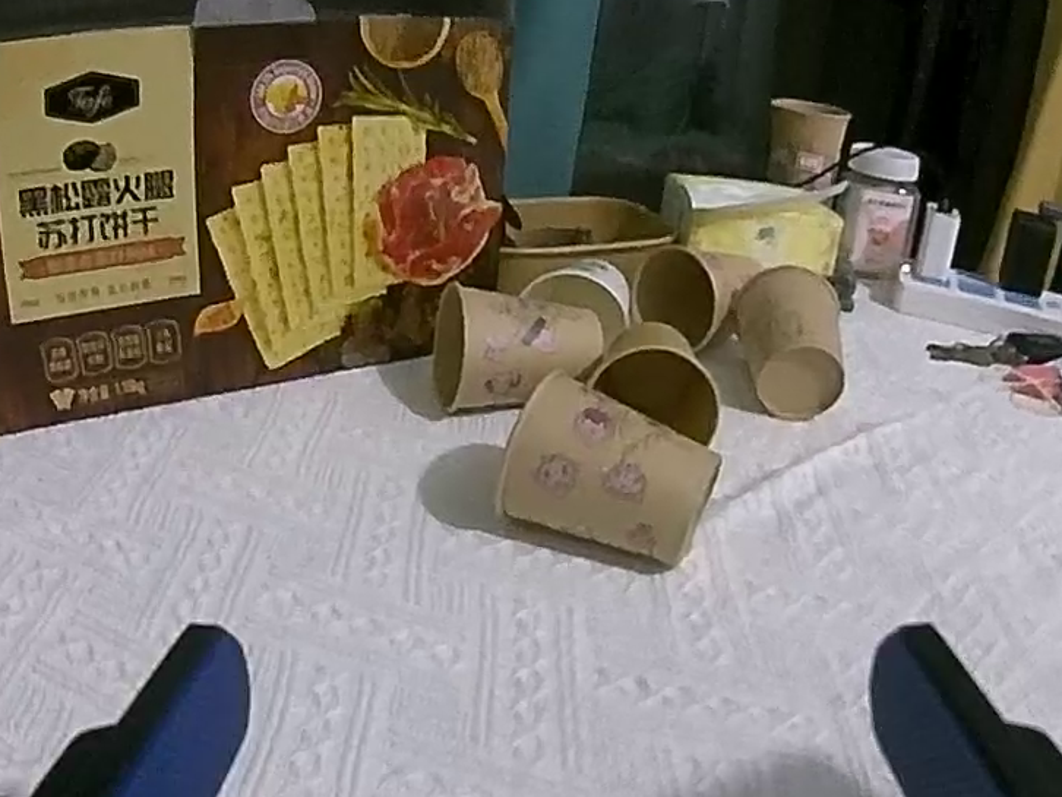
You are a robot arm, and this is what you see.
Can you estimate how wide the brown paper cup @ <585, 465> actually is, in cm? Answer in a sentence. The breadth of the brown paper cup @ <585, 465> is about 5.9 cm.
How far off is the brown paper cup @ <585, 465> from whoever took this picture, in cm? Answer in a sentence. The brown paper cup @ <585, 465> is at a depth of 37.6 cm.
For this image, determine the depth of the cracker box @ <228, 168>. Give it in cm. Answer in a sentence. Measured from the camera, the cracker box @ <228, 168> is 45.0 cm away.
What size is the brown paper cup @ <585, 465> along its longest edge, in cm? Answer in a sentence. Lengthwise, the brown paper cup @ <585, 465> comes in at around 8.6 cm.
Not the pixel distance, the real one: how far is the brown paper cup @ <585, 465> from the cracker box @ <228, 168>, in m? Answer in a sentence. The distance of the brown paper cup @ <585, 465> from the cracker box @ <228, 168> is about 0.252 m.
